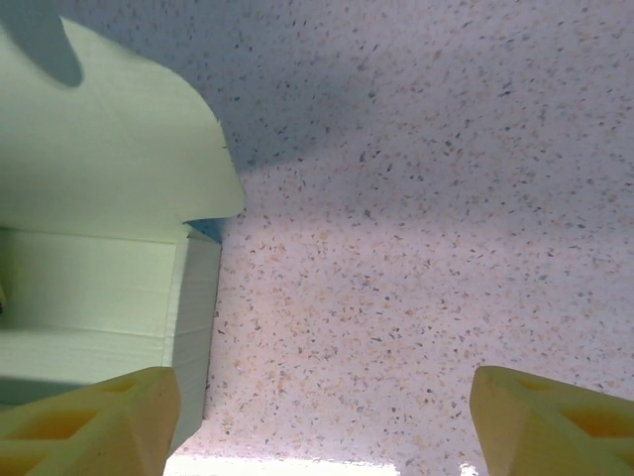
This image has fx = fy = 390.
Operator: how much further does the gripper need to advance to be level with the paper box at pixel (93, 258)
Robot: about 12.9cm
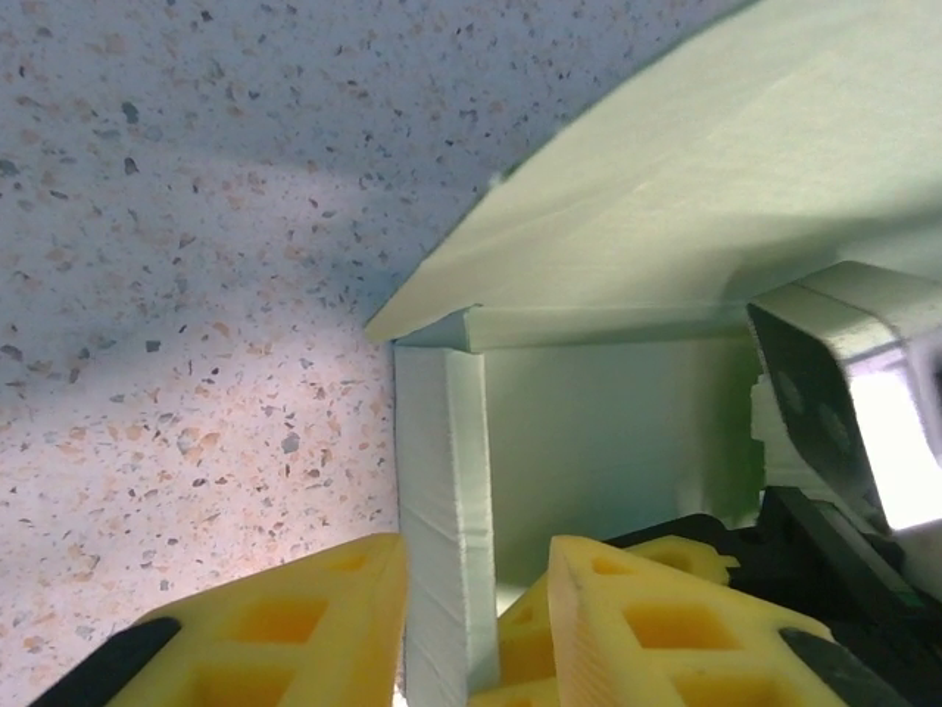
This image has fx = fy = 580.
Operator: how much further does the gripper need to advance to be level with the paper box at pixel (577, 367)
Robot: about 9.0cm
